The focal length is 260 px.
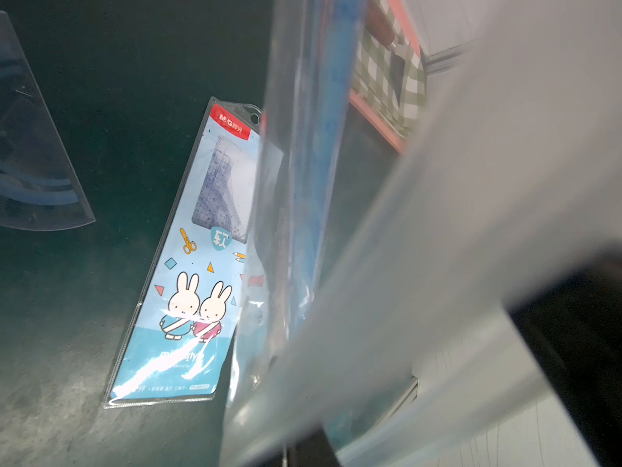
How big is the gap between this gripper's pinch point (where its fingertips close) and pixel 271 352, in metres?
0.11

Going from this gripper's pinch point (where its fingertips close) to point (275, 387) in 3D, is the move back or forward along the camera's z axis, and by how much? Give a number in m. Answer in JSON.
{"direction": "back", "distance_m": 0.019}

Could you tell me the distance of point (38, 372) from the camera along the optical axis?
132 mm

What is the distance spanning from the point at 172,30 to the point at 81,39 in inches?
2.39

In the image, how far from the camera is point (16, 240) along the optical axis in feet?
0.40

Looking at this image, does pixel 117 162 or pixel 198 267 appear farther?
pixel 198 267

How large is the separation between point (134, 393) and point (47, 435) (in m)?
0.04

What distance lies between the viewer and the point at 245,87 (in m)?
0.23

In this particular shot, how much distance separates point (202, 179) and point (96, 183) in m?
0.07

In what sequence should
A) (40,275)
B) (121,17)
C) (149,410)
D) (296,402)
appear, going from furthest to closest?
(149,410), (121,17), (40,275), (296,402)

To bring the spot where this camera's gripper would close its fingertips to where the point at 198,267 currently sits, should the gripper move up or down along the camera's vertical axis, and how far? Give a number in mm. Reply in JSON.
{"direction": "up", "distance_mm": 23}

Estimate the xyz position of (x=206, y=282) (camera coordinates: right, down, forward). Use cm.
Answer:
(-8.4, 3.6, 20.1)

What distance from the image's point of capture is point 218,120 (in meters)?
0.21

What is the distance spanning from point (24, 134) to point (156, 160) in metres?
0.07

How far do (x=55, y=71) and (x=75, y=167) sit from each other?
0.162 feet

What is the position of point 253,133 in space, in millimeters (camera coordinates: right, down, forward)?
(-54, -86, 233)

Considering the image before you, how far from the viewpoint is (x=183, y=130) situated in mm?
188

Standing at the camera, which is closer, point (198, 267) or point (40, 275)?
point (40, 275)

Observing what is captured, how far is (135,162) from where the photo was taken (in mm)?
163

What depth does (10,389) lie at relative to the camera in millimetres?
124

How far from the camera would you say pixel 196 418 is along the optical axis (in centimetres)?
21.1

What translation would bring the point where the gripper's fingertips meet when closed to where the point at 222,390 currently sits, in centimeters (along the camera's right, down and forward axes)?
(-6.8, 8.1, 13.1)

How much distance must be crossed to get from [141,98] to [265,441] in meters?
0.20

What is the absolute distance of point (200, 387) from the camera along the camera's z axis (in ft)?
0.68

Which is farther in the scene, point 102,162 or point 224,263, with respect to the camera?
point 224,263

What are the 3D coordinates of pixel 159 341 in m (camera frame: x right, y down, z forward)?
(-0.109, 0.072, 0.179)

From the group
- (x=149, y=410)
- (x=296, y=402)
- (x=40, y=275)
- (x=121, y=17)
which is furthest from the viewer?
(x=149, y=410)
